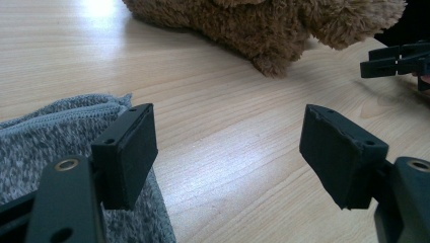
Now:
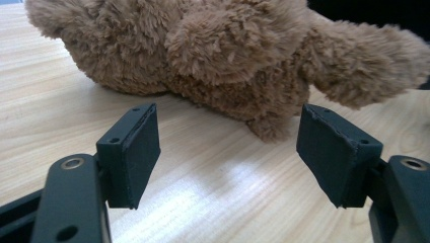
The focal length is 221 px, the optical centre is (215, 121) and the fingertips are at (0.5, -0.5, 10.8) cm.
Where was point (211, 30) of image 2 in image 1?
out of view
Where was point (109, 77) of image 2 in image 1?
[145, 0]
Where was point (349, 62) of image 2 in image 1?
[339, 2]
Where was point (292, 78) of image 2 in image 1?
[293, 14]
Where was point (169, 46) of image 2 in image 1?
out of view
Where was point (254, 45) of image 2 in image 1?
out of view
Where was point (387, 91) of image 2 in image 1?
[366, 27]
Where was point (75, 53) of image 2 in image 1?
out of view
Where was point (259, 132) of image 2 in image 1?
[261, 66]
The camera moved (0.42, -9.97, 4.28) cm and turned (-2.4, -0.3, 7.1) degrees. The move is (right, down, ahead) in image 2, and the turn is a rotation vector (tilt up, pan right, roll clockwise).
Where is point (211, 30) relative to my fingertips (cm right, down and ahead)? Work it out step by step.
In image 1: out of view, so can't triangulate
Depth by eye ≈ 15.2 cm
Right of the camera = (x - centre x) * depth / focal length = (211 - 215) * 15.2 / 221 = -0.3 cm
Down from the camera = (y - centre y) * depth / focal length = (30 - 121) * 15.2 / 221 = -6.3 cm
From the fingertips = (right, down, depth) - fingertips = (-0.3, -6.3, 15.2) - (0.5, -0.5, 10.8) = (-0.8, -5.8, 4.4) cm
Between the fingers? no
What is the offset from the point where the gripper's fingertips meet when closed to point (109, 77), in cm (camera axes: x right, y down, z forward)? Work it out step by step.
In image 1: (145, 0)
Lens distortion: small
Corrected for the turn = (145, 0) rotated by (2.4, 0.3, -7.1) degrees = (129, -2)
Disparity in y = -2 - 77 = -79 px
Pixels from centre = -2 - 121 = -123 px
Depth = (focal length * move down - pixels from centre * move ahead) / disparity = (221 * (-9.97) - (-123) * 4.28) / (-79) = (-2203.37 - (-526.44)) / (-79) = -1676.93 / (-79) = 21.2 cm
Right of the camera = (x - centre x) * depth / focal length = (109 - 215) * 21.2 / 221 = -10.2 cm
Down from the camera = (y - centre y) * depth / focal length = (77 - 121) * 21.2 / 221 = -4.2 cm
From the fingertips = (right, down, depth) - fingertips = (-10.2, -4.2, 21.2) - (0.5, -0.5, 10.8) = (-10.7, -3.7, 10.4) cm
Between the fingers? no
